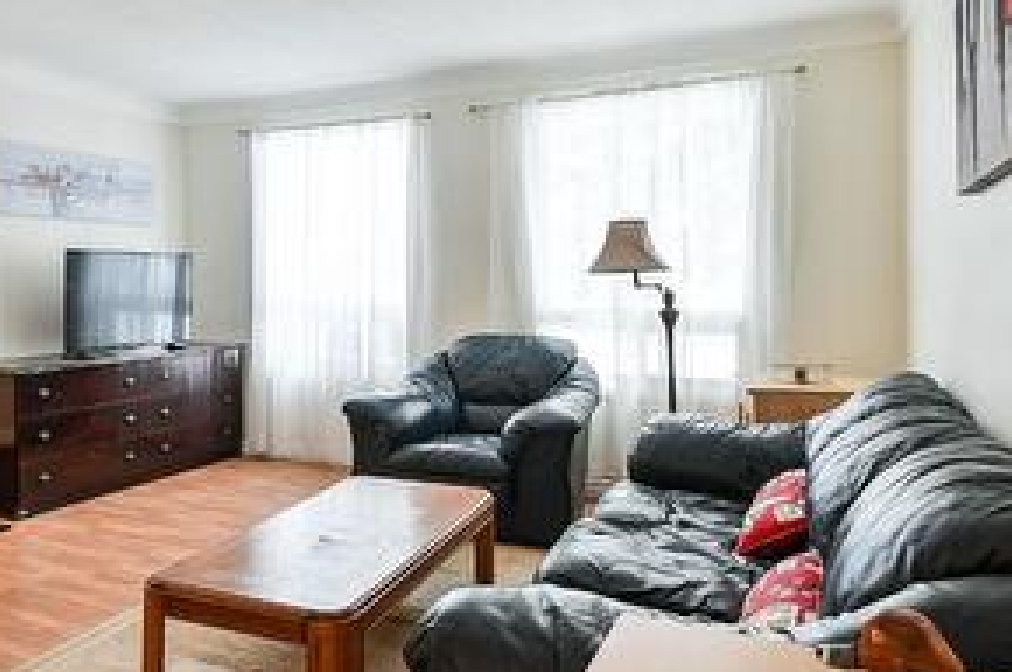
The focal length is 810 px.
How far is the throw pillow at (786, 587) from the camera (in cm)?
164.2
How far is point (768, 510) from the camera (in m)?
2.064
